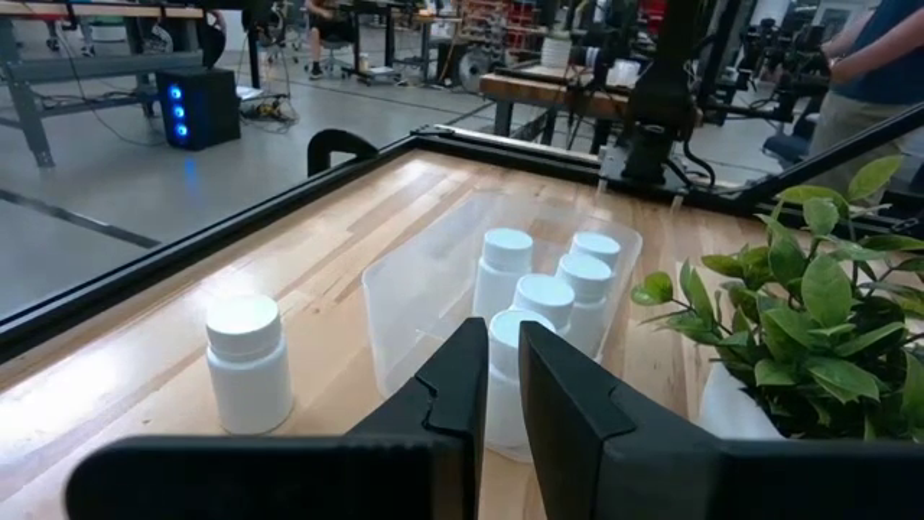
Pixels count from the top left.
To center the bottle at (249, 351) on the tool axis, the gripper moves 12.0 centimeters left and 6.6 centimeters down.
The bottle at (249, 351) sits 17.5 centimeters from the gripper's fingertips.
